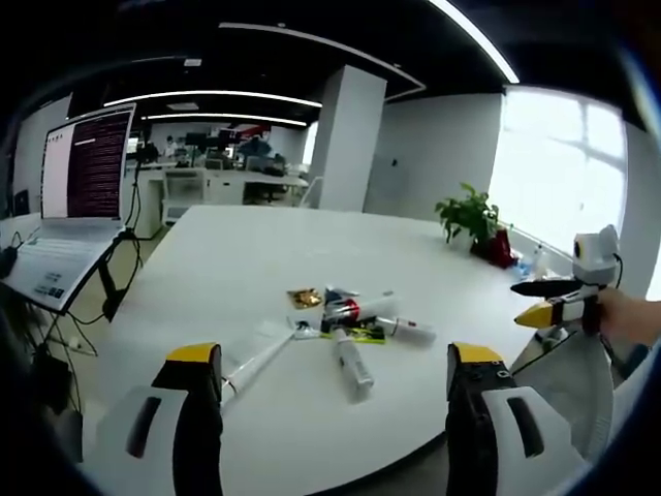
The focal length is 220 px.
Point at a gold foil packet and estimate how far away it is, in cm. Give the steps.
Pixel: (304, 299)
Edges: (291, 300), (321, 296)
Apparent size = sqrt((321 - 291)^2 + (300 - 296)^2) = 30 px
Real size ≈ 6.5 cm
Depth = focal length * real size / apparent size = 220 * 6.5 / 30 = 47.7 cm
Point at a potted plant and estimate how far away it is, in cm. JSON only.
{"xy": [469, 217], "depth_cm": 92.4}
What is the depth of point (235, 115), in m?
4.42
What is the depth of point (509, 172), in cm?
183.3
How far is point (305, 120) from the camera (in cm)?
521.9
